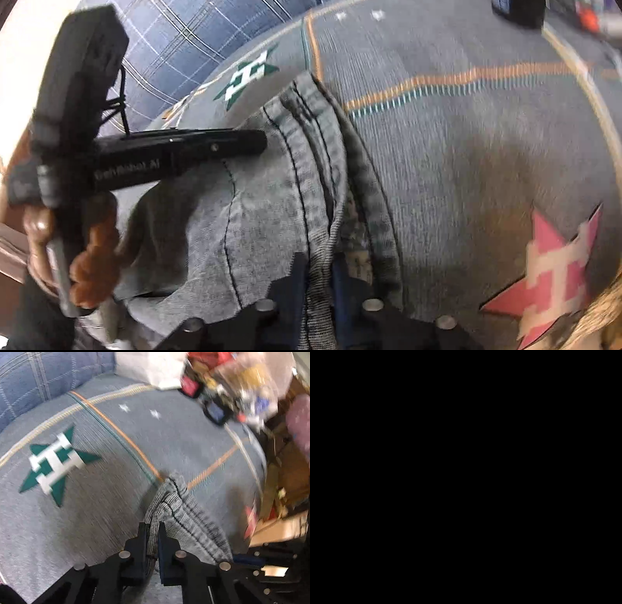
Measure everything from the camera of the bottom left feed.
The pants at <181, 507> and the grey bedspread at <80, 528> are 10.2cm apart.
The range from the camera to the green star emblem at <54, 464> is 13.6cm.
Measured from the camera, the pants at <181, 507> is 14.1cm away.
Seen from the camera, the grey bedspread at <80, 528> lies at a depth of 11.7cm.
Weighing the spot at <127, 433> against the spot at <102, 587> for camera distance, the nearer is the spot at <102, 587>.
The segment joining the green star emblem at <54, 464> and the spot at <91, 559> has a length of 11.1cm.
